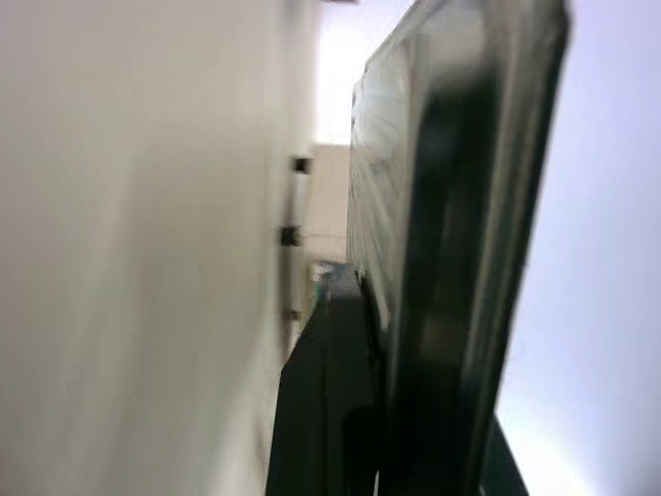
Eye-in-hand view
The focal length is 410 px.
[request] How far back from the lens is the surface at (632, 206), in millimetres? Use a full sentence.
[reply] Seen from the camera, the surface at (632, 206) lies at a depth of 718 millimetres.
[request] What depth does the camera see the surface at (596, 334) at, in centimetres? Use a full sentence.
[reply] Relative to the camera, the surface at (596, 334) sits at a depth of 77.9 centimetres.
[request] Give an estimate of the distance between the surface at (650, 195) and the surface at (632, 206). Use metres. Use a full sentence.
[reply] The straight-line distance between the surface at (650, 195) and the surface at (632, 206) is 0.033 metres.
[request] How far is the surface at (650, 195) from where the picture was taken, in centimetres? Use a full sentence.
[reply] The surface at (650, 195) has a depth from the camera of 71.3 centimetres.
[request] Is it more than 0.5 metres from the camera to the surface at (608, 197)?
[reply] yes
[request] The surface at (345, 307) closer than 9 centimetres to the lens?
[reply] yes
